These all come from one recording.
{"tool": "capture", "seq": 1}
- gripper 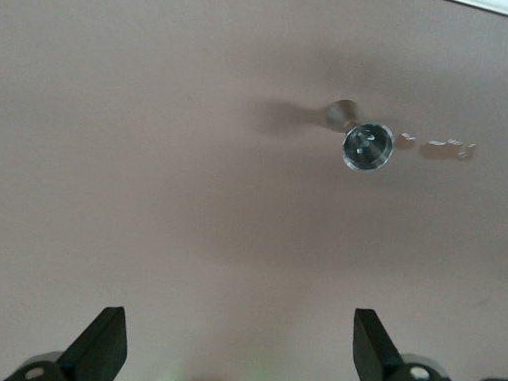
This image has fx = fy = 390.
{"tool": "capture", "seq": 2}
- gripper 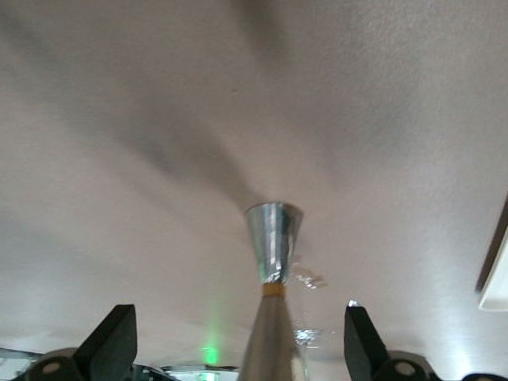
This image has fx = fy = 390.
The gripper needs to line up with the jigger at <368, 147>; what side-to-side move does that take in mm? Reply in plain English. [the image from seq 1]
About 107 mm right.
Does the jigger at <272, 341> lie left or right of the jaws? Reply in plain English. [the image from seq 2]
I'd say right.
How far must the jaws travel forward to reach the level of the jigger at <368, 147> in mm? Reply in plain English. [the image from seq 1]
Close to 206 mm.
